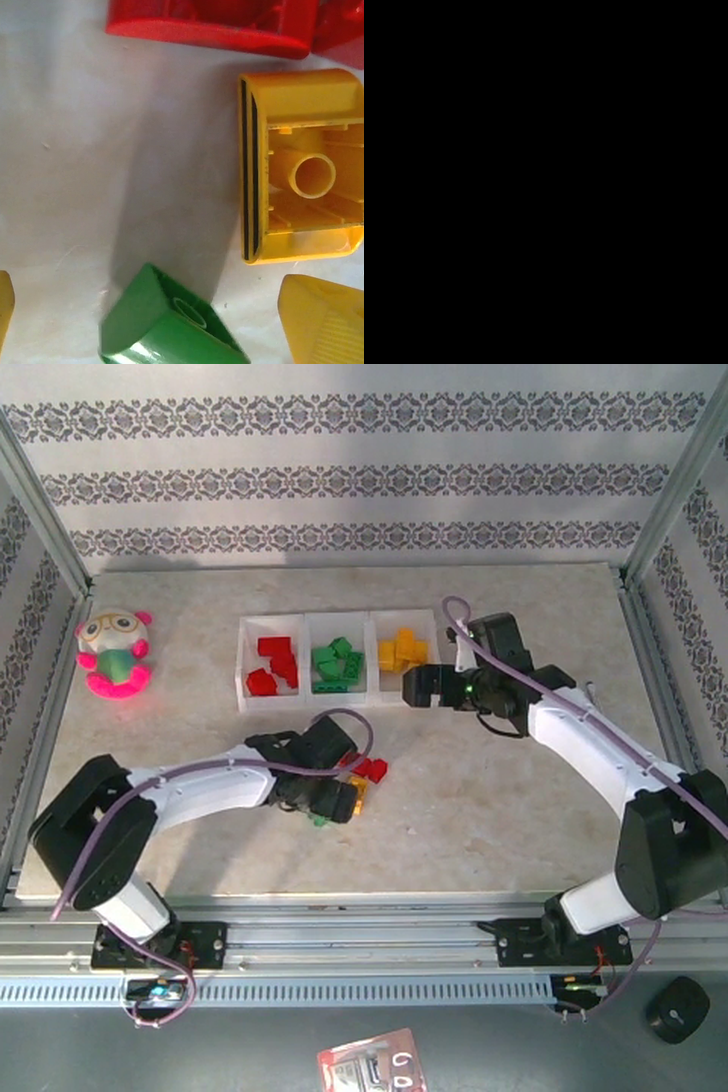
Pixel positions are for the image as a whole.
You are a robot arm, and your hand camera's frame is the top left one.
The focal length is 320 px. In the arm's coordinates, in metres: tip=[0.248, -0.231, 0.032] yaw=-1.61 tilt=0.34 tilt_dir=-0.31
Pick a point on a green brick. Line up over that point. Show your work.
Green brick: pixel (164, 328)
Going straight down, the gripper lands at: (142, 272)
Offset right in the picture ≈ 0.004 m
Offset up in the picture ≈ -0.007 m
Picture right, in the arm's axes = (cos(yaw), sin(yaw)) = (cos(-1.61), sin(-1.61)) = (-0.039, -0.999)
Picture up, in the arm's axes = (-sin(yaw), cos(yaw)) = (0.999, -0.039)
Move = offset right * picture right + offset up * picture up = 0.004 * (-0.039, -0.999) + (-0.007) * (0.999, -0.039) = (-0.007, -0.004) m
Target = tip + move = (0.248, -0.231) + (-0.007, -0.004) = (0.241, -0.235) m
Distance to move = sqrt((-0.007)^2 + (-0.004)^2) = 0.008 m
Lined up already (within 0.02 m)? 0.008 < 0.02, so yes
